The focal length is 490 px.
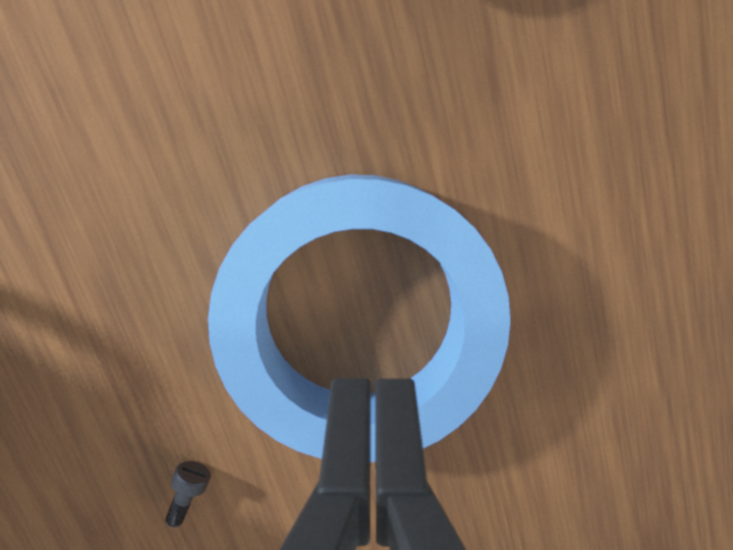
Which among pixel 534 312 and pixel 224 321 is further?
pixel 534 312

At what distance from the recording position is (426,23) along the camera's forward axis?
175 mm

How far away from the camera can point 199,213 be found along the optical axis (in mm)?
189

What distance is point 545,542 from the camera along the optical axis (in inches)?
9.27

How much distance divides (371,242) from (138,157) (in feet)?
0.304

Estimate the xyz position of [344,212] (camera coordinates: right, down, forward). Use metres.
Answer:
(-0.007, -0.021, 0.167)

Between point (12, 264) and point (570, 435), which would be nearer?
point (12, 264)

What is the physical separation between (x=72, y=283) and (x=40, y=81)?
0.245ft

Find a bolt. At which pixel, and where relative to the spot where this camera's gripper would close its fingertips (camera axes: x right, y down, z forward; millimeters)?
[186, 488], offset (-76, 57, 84)

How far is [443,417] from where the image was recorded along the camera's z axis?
0.619 feet

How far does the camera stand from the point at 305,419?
7.35 inches

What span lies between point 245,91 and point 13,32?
0.081 m

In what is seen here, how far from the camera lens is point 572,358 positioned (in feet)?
0.692

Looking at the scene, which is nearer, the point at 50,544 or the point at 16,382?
the point at 16,382

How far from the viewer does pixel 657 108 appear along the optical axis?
0.185 metres

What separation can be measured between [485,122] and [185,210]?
4.66 inches

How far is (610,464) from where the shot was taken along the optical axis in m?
0.226

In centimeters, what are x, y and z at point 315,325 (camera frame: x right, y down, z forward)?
(-2.1, 2.1, 20.3)
